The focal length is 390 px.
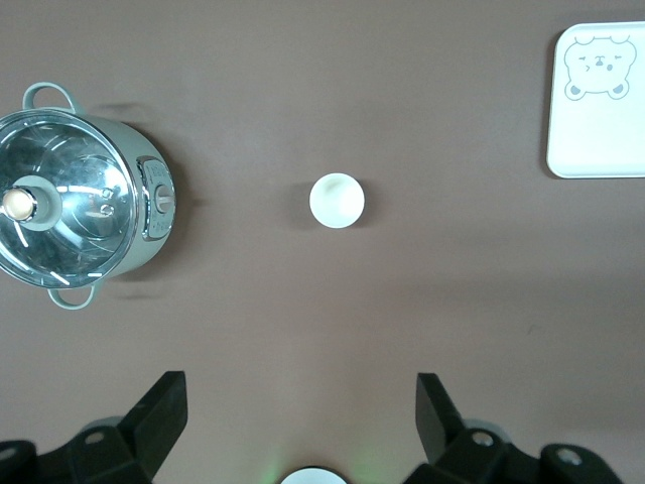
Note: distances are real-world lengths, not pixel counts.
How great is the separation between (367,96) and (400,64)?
6.9 cm

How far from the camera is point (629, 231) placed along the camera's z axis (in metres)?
0.618

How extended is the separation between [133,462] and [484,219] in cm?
62.2

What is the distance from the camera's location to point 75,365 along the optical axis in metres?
0.707

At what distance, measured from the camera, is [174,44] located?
1.988ft

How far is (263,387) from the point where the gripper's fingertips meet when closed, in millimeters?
572

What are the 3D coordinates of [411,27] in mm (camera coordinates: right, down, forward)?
(130, -330, 585)

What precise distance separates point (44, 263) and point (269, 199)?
34.4cm

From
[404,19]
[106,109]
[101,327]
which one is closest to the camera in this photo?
[404,19]

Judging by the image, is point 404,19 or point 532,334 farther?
point 532,334

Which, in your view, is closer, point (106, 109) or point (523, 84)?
point (523, 84)

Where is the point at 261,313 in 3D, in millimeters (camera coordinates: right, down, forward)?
(-110, 115, 672)

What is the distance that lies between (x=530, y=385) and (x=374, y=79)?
0.574 metres

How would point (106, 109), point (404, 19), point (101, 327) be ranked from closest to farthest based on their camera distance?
point (404, 19) < point (106, 109) < point (101, 327)

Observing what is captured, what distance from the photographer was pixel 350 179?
21.66 inches

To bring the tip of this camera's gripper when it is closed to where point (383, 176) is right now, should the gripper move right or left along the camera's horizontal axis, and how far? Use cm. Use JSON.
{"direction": "right", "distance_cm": 10.2}

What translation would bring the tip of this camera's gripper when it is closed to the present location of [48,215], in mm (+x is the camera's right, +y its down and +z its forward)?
(-336, -101, 321)

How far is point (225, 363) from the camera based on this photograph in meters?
0.691

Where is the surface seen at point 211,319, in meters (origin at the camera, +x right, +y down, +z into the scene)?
(-0.199, 0.126, 0.679)

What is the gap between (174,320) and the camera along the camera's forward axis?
683 millimetres

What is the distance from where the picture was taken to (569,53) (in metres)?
0.576

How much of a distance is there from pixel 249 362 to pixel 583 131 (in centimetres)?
65.8

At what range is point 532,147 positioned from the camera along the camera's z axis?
0.604 meters

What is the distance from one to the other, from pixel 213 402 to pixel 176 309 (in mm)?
185

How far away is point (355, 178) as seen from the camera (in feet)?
2.054

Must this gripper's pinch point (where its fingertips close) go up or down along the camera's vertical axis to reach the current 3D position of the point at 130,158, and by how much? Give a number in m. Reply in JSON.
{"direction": "up", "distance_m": 0.180}

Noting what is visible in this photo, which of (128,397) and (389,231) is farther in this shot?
(128,397)
